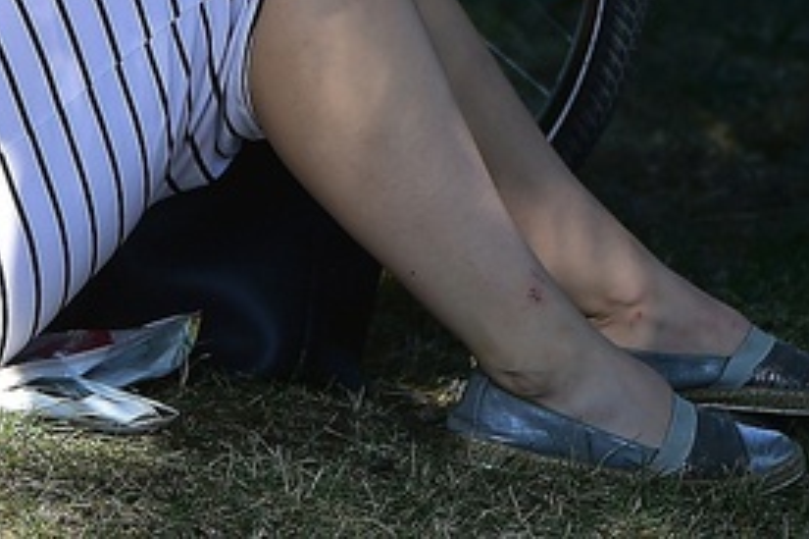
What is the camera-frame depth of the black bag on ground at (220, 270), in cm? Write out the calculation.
Edges: (54, 324), (371, 324)
Actual span parallel to the image plane ≈ 29.0 cm
Span in pixels = 371 − 54 = 317 px
Focal length ≈ 6010 px
Distance = focal length × actual span / span in pixels = 6010 × 29.0 / 317 = 549.8 cm
